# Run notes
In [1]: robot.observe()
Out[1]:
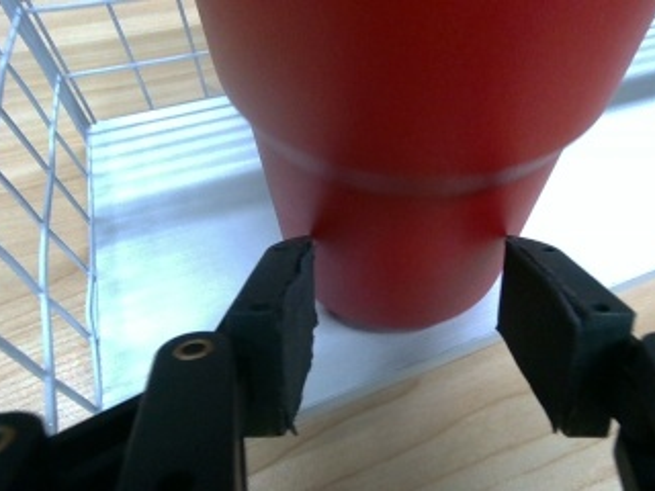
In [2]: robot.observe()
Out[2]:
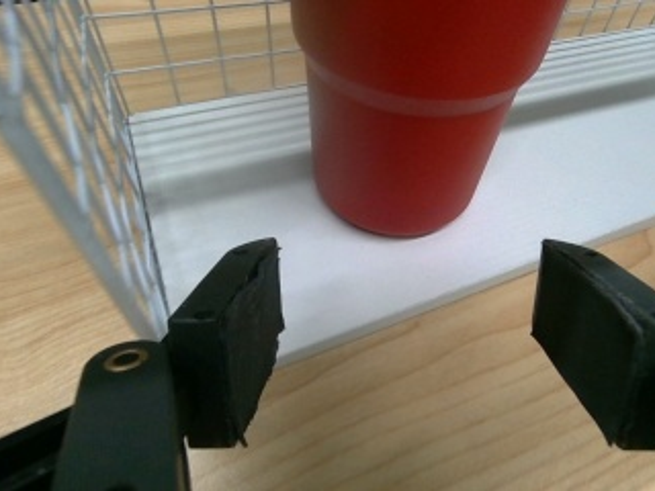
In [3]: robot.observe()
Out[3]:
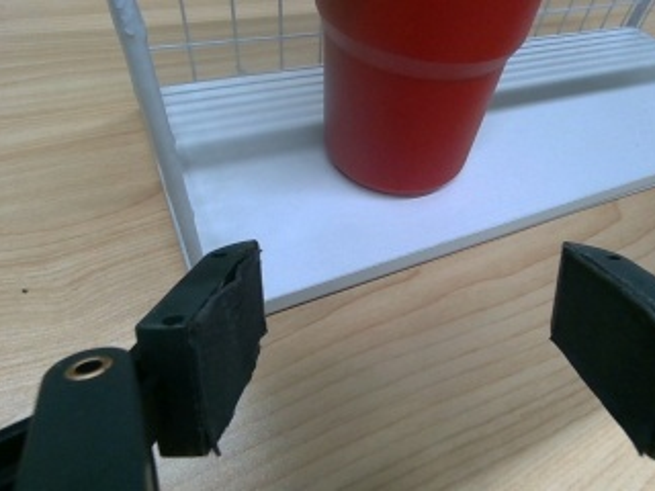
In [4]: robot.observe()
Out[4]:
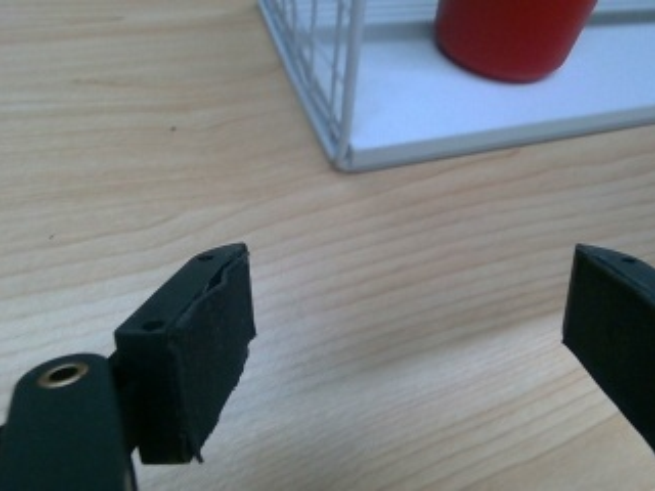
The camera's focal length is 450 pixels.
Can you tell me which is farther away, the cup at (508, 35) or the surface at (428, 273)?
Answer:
the cup at (508, 35)
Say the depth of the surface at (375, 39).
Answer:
around 23.1 centimeters
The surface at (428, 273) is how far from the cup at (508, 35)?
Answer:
around 12.0 centimeters
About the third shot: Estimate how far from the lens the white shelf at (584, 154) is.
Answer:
around 23.9 centimeters
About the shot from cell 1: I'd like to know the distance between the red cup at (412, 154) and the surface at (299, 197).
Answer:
around 2.4 centimeters
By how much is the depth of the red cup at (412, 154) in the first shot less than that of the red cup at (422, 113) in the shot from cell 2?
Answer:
5.6 centimeters
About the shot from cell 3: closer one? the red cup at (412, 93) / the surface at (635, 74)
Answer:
the red cup at (412, 93)
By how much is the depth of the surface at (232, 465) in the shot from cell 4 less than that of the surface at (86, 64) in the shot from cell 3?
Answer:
16.5 centimeters
